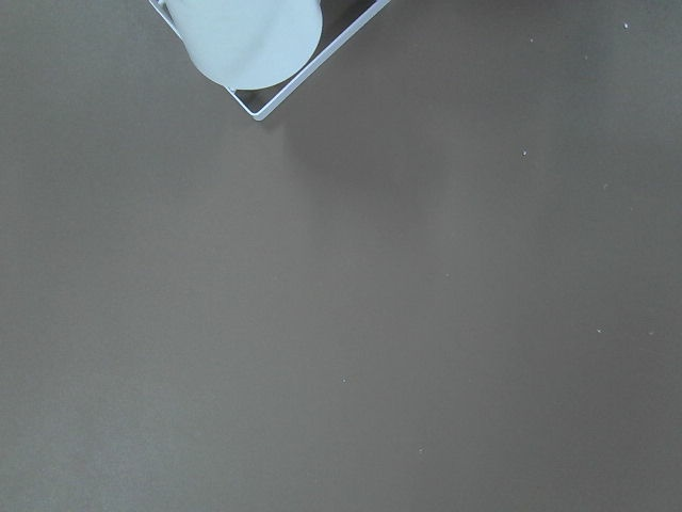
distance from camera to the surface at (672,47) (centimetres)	33.9
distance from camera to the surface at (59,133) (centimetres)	35.7
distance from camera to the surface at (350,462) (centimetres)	35.4
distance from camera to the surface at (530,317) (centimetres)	34.7
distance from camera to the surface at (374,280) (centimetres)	35.0
